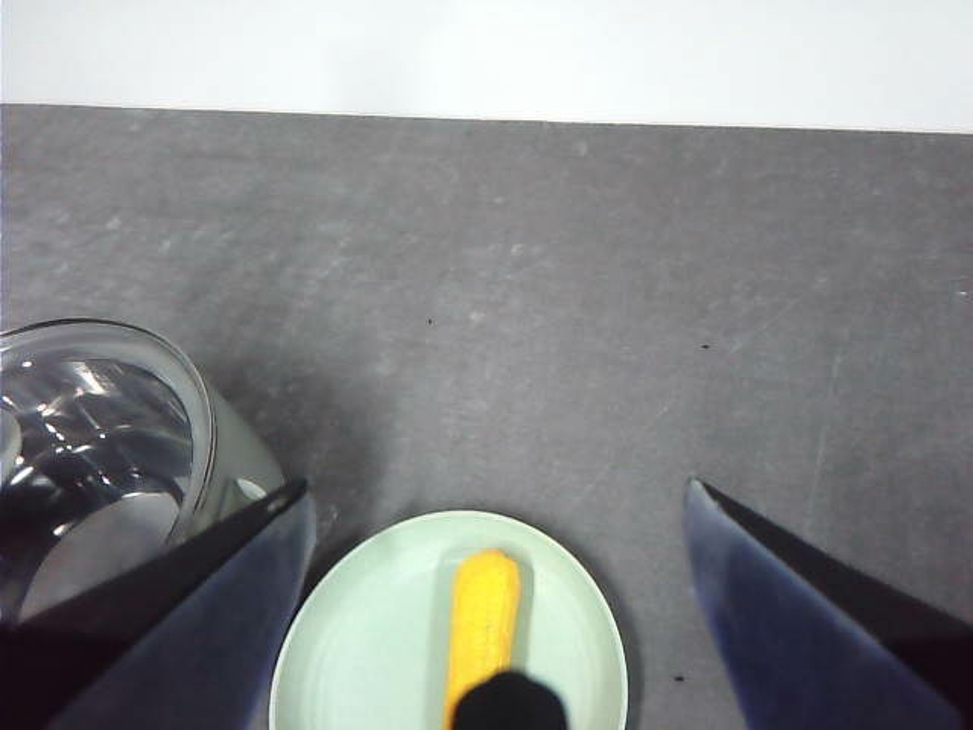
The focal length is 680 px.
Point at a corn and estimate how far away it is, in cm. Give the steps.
Location: (488, 577)
Opposite edges: (451, 638), (511, 642)
Span in pixels = √((511 - 451)² + (642 - 638)²) = 60 px
True span ≈ 3.4 cm
Distance = focal length × true span / span in pixels = 680 × 3.4 / 60 = 38.5 cm
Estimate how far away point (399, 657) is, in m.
0.41
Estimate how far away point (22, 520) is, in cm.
44.2
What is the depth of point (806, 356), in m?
0.51
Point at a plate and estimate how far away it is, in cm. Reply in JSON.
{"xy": [367, 645], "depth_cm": 41.4}
